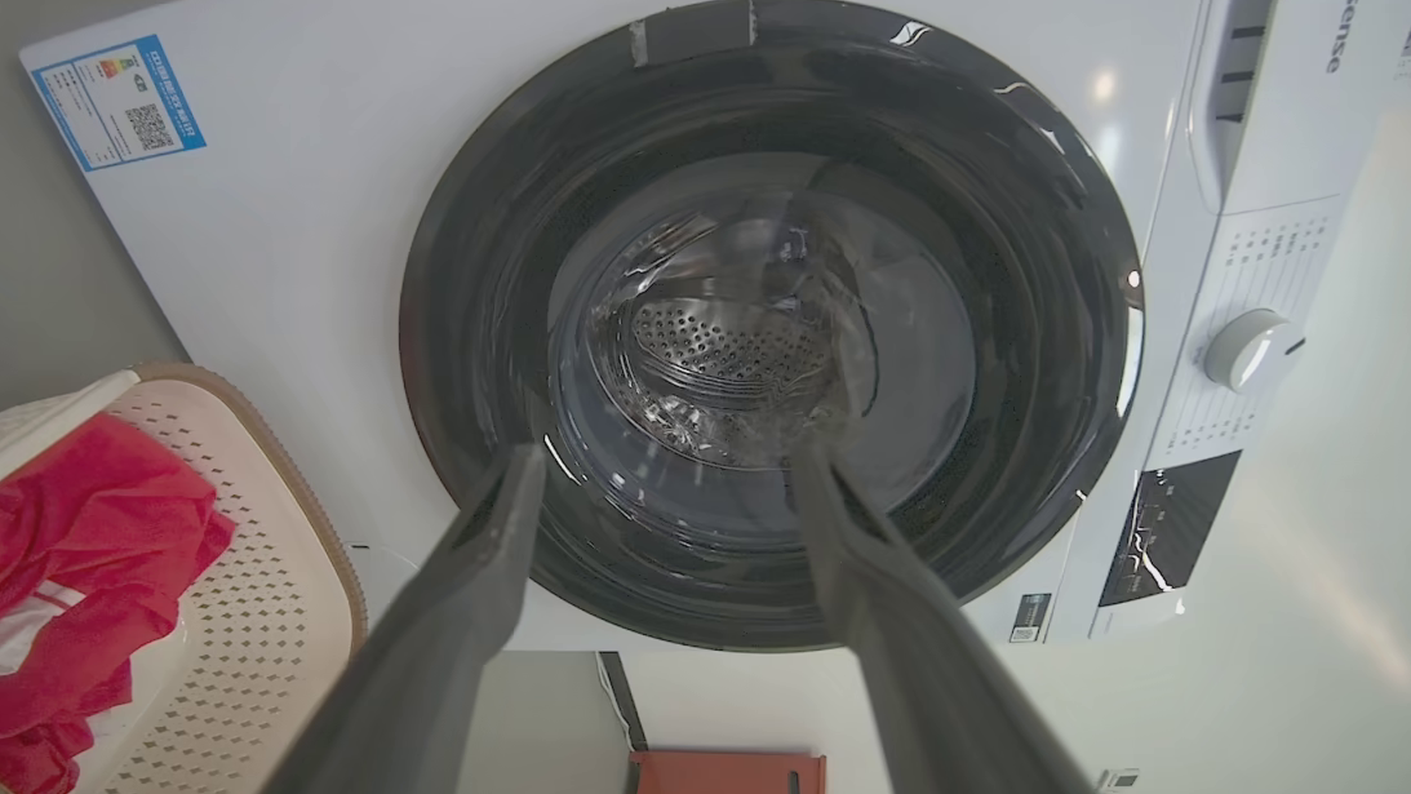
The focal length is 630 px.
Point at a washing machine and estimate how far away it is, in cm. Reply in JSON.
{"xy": [653, 196], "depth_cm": 38.5}
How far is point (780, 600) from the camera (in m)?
0.516
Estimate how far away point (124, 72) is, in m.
0.371
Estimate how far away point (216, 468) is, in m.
0.436
